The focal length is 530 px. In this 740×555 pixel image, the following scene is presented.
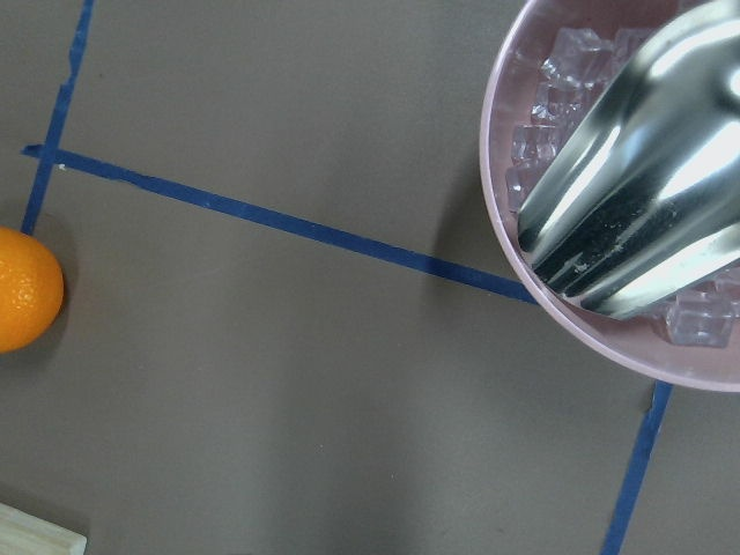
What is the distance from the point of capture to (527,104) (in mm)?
279

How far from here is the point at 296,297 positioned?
0.33m

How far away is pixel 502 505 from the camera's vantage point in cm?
31.9

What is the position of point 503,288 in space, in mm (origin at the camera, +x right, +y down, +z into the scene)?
(78, 8, 318)

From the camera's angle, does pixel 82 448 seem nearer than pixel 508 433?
No

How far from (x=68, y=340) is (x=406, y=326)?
0.722 feet

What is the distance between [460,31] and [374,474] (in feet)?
0.89

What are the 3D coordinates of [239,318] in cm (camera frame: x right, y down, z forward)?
(-8.3, 2.7, 33.5)

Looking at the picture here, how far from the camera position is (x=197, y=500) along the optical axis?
1.113ft

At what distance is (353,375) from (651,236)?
0.594ft

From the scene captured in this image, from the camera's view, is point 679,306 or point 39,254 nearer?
point 679,306

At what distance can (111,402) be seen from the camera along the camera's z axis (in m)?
0.34

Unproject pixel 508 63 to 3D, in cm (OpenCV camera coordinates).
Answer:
(5.8, -9.1, 22.9)

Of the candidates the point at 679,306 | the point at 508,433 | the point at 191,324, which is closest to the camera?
the point at 679,306

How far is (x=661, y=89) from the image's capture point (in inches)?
8.91

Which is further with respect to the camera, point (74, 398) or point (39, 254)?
point (74, 398)

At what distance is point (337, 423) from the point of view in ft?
1.08

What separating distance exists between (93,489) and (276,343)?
15.6 cm

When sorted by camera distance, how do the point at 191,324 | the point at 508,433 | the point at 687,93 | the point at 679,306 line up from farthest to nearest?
the point at 191,324
the point at 508,433
the point at 679,306
the point at 687,93

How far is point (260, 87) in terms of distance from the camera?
1.091 ft

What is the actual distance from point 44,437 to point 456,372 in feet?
0.89

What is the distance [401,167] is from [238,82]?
0.12 m

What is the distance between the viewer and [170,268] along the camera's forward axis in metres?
0.34
